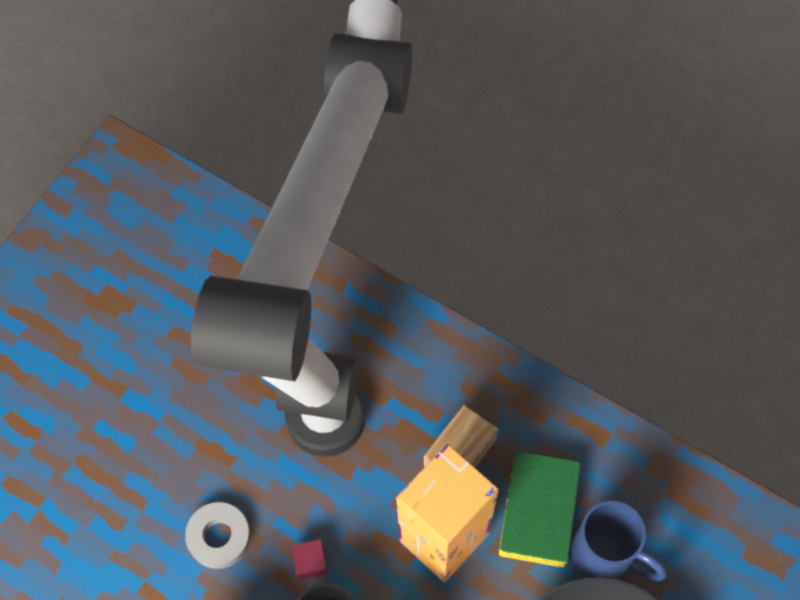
How much farther from the viewer is the point at (382, 143) than the sponge at (540, 509)? Give it in m. Digits only.
1.29
The mug at (613, 542) is it farther from camera than the box at (446, 512)?
Yes
For this image, determine the depth of the point at (489, 192). Give it in m. Digits only.
2.59
